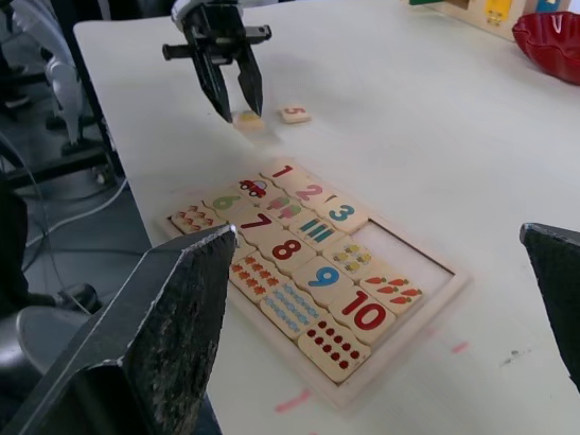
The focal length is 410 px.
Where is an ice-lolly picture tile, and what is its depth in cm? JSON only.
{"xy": [329, 344], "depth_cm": 23.5}
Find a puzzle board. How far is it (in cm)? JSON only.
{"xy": [331, 294], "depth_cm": 26.1}
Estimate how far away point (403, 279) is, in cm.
27.3
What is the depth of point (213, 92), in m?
0.395
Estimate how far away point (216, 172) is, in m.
0.363
